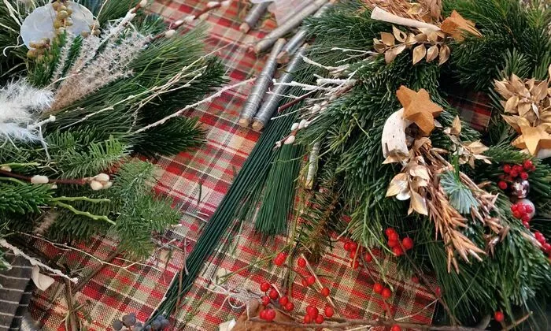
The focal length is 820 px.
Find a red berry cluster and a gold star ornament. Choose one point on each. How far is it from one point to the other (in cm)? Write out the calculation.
Red berry cluster: at (359, 252), depth: about 101.1 cm
Gold star ornament: at (419, 108), depth: about 94.0 cm
Offset across the image: about 18.3 cm
Depth offset = 101.1 - 94.0 = 7.1 cm
Total distance = sqrt(offset across the image^2 + depth offset^2) = sqrt(18.3^2 + 7.1^2) = 19.6 cm
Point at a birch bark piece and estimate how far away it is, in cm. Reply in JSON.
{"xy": [395, 134], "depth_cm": 93.6}
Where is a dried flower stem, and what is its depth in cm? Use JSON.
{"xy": [195, 104], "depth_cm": 107.6}
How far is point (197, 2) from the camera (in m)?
1.333
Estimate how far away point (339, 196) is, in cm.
102.0
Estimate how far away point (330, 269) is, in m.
1.027
